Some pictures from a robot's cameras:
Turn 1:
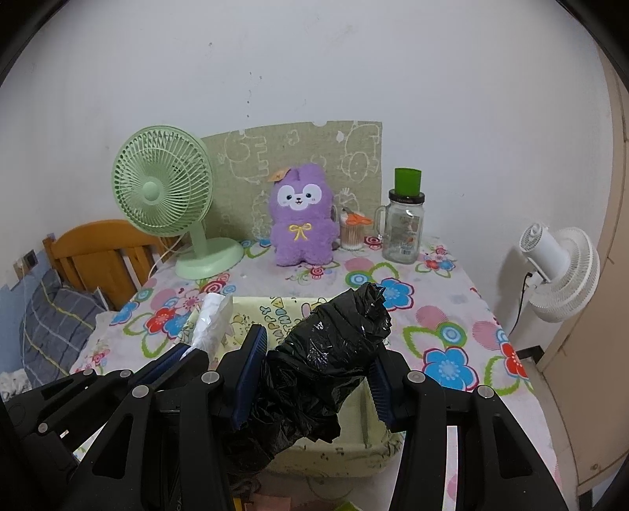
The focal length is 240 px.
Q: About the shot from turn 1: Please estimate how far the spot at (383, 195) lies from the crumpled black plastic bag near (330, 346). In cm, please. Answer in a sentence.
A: The spot at (383, 195) and the crumpled black plastic bag near (330, 346) are 52.3 centimeters apart.
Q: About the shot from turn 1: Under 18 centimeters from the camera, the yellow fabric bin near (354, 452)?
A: yes
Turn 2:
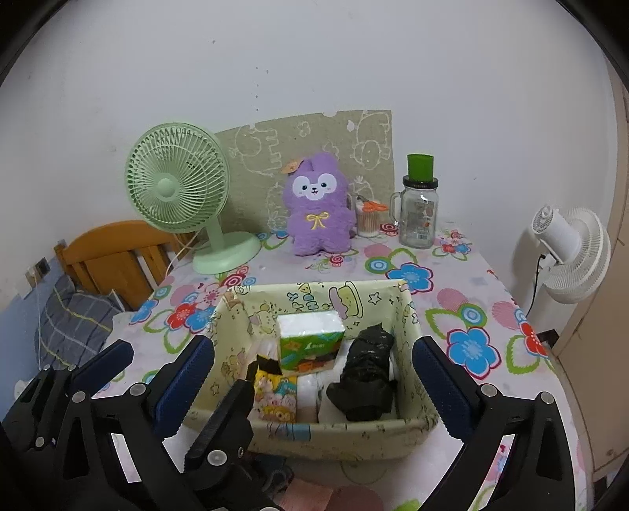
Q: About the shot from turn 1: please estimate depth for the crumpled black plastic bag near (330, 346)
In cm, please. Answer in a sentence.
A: Seen from the camera, the crumpled black plastic bag near (330, 346) lies at a depth of 9.6 centimeters.
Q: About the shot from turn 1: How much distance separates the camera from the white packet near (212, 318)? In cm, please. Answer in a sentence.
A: The camera is separated from the white packet near (212, 318) by 15.0 centimeters.
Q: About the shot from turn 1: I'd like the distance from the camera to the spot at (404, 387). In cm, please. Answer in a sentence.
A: Looking through the camera, the spot at (404, 387) is about 7.1 centimeters away.
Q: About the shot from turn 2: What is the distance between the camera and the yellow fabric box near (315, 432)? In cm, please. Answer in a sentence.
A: The camera sees the yellow fabric box near (315, 432) at a depth of 12.3 centimeters.
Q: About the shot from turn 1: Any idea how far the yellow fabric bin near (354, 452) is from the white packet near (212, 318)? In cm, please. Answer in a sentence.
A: The vector from the yellow fabric bin near (354, 452) to the white packet near (212, 318) has a length of 12.5 centimeters.
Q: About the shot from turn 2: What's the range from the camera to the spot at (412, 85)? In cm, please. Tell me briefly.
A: The spot at (412, 85) sits 39.7 centimeters from the camera.
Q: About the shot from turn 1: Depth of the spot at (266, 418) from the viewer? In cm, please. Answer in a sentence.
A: The camera is separated from the spot at (266, 418) by 8.7 centimeters.
